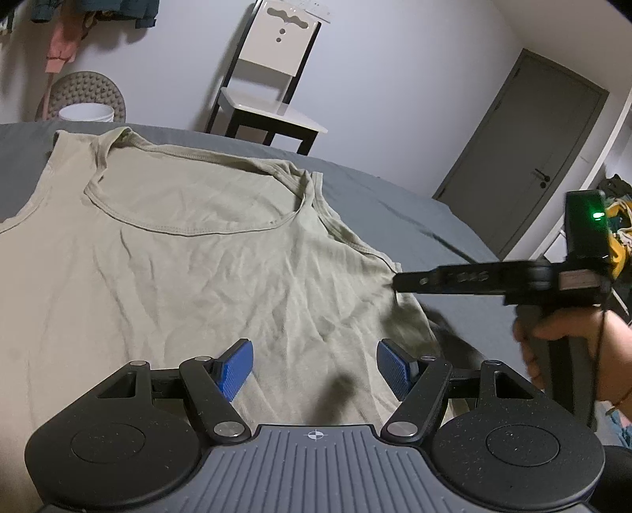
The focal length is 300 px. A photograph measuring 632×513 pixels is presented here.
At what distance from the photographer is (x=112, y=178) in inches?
8.44

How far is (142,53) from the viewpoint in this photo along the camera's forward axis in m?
0.90

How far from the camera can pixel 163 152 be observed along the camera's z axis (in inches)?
10.89

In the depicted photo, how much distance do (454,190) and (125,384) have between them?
9.390ft

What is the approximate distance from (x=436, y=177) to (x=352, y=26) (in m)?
1.61

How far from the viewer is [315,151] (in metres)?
1.74

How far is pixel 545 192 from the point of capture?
1.75 metres

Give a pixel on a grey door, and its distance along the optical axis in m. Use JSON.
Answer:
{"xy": [525, 157], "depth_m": 1.858}

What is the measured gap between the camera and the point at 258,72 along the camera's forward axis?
1.20m

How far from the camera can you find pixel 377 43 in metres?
1.32

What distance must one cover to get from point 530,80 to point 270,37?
7.403ft

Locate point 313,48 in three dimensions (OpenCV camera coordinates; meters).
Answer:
(-0.003, -1.185, 1.229)

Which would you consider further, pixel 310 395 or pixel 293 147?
pixel 293 147

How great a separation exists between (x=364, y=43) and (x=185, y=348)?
5.941 feet

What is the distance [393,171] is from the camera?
216.1cm

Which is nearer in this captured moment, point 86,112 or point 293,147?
point 86,112

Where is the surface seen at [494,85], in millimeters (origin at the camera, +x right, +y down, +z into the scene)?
(1577, -1644, 1844)

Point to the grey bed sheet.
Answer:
(395, 205)

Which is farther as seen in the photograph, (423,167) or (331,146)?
(423,167)

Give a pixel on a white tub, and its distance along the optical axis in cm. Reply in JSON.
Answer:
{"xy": [87, 110], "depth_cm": 76.3}
